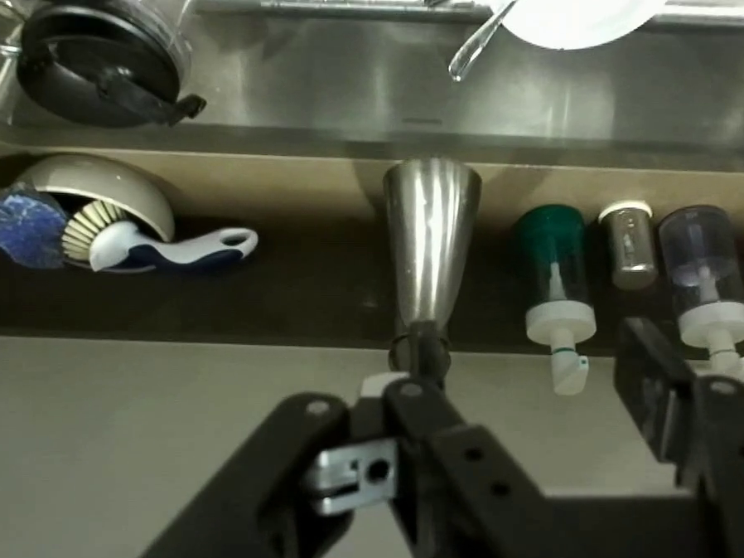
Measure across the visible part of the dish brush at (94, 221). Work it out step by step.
Physical size ≈ 5.9 cm
Edges: (65, 254), (111, 204)
Size in the image = √((111 − 65)² + (254 − 204)²) = 68 px
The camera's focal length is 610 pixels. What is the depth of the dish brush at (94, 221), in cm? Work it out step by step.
Distance = focal length × physical size / size in the image = 610 × 5.9 / 68 = 52.9 cm
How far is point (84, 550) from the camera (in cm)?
50.9
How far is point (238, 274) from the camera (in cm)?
59.9
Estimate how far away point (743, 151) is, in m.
0.524
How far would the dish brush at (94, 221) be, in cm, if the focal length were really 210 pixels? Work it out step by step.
Distance = focal length × physical size / size in the image = 210 × 5.9 / 68 = 18.2 cm
